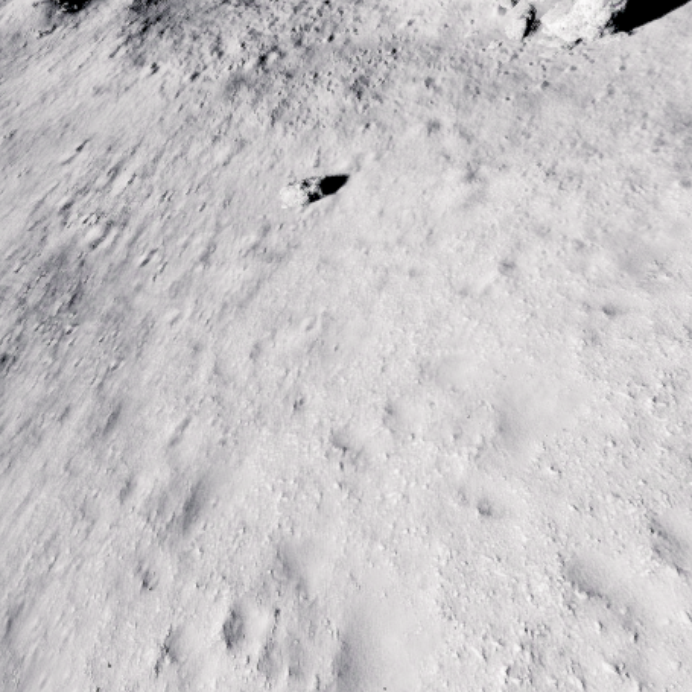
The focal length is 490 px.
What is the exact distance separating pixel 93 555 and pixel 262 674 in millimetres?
4589

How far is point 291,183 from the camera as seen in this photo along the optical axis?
16.3m

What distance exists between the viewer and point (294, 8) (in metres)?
27.8

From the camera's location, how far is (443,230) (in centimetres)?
1221

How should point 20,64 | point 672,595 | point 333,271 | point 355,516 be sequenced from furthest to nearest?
point 20,64 > point 333,271 > point 355,516 > point 672,595

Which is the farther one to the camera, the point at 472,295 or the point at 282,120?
the point at 282,120

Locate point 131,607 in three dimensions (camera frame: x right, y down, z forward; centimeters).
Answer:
(-375, 452, 846)

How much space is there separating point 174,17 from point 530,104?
34261 millimetres

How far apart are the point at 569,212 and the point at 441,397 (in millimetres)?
5294

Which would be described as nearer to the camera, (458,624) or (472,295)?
(458,624)

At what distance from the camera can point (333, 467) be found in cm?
882

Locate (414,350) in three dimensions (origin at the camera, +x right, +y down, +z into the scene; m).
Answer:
(1.33, 0.06, 9.96)

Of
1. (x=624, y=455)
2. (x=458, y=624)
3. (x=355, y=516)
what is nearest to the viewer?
(x=458, y=624)

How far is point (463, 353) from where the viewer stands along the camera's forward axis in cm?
944

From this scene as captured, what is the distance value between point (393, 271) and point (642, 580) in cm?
767

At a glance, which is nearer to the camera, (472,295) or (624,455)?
(624,455)

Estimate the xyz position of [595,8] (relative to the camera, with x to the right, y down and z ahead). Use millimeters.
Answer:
(7135, -9773, 14133)

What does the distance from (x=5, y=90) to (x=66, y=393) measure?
3583 cm

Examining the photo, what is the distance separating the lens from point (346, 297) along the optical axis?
39.2 feet

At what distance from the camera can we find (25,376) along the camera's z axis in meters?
14.8

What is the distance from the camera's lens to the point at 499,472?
767cm

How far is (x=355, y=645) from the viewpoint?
685cm

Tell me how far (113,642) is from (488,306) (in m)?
9.04
